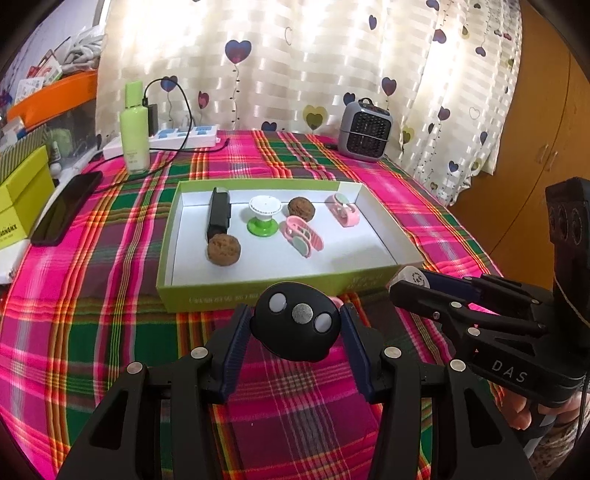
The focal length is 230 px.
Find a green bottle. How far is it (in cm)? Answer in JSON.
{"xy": [134, 117], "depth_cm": 22.8}
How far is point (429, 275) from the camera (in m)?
0.149
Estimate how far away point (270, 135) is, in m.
0.493
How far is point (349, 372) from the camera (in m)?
0.152
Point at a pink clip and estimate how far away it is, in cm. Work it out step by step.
Pixel: (298, 232)
Opposite edges: (286, 220), (313, 248)
Apparent size = √((313 − 286)² + (248 − 220)²) = 39 px
Physical size ≈ 4.1 cm
Distance = focal length × physical size ÷ apparent size = 230 × 4.1 ÷ 39 = 24.2 cm
